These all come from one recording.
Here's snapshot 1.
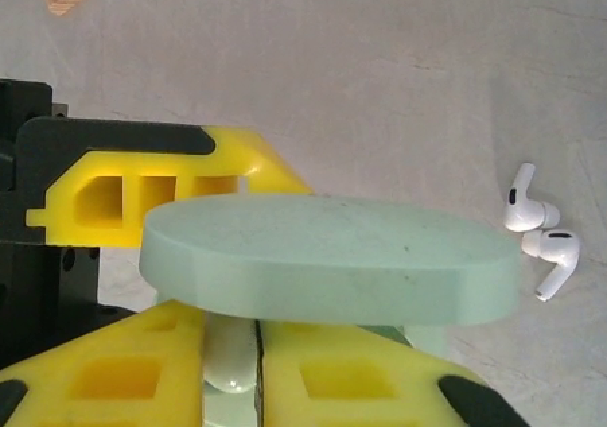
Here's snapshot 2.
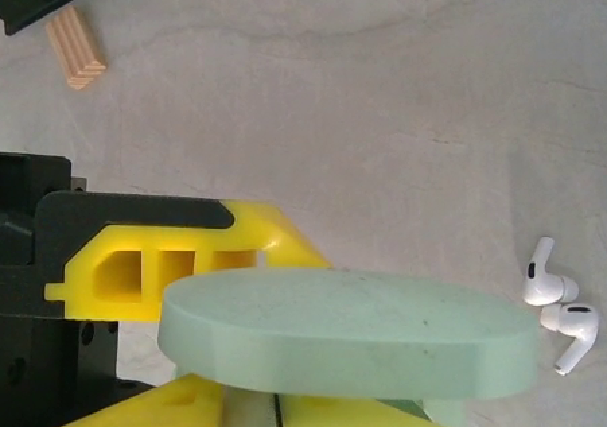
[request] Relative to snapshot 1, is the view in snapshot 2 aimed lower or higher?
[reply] higher
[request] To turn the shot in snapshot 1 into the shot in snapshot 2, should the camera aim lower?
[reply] no
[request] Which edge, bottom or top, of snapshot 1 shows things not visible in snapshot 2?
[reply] bottom
